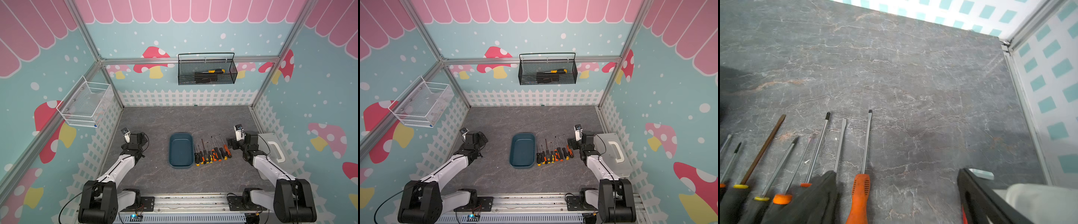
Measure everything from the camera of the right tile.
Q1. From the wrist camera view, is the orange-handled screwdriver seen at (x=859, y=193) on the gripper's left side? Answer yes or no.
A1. Yes.

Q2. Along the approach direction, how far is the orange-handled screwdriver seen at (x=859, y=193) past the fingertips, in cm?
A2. 3.4

